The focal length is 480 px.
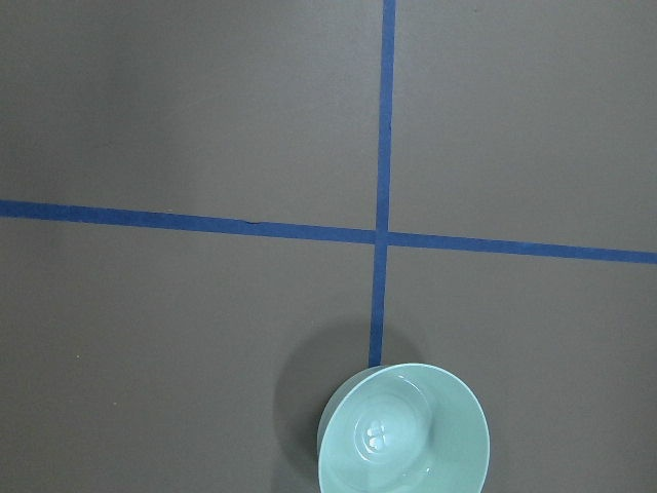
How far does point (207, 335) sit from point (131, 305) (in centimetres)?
5.1

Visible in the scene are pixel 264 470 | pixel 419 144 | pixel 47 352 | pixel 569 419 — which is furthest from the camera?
pixel 569 419

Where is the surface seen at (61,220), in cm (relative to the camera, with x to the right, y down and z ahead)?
(-16.4, -1.7, 29.2)

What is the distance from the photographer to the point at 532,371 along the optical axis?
1.259ft

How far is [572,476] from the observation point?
0.393 metres

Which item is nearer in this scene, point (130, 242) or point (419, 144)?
point (130, 242)

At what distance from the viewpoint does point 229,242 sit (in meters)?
0.320

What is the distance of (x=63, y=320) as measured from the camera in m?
0.291

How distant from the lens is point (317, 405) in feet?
1.097

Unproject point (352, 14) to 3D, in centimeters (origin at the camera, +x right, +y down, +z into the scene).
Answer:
(1.7, -17.0, 34.6)

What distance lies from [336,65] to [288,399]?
23.8 cm

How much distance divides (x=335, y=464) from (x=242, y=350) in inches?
4.05

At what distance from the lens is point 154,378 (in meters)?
0.305

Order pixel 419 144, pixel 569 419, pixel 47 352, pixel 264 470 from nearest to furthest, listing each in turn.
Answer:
pixel 47 352
pixel 264 470
pixel 419 144
pixel 569 419

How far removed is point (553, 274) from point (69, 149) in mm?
368

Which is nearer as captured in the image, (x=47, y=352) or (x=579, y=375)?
(x=47, y=352)

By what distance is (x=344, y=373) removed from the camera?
0.340 metres

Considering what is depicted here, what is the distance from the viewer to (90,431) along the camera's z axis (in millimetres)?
295

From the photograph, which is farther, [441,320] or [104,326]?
[441,320]

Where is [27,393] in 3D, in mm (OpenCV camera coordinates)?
(-181, 87, 285)

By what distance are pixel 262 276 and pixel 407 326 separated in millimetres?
114

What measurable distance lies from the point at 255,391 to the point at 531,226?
0.822 feet

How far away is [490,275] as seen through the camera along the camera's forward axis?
37.5cm
